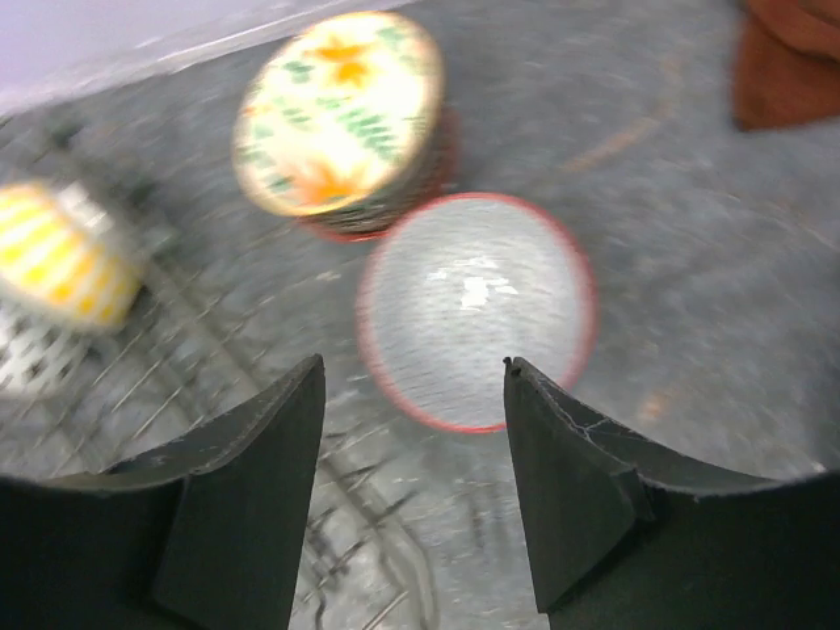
The gap from the gripper tips to the yellow-rimmed bowl at pixel column 57, row 269 is around 0.268 m.
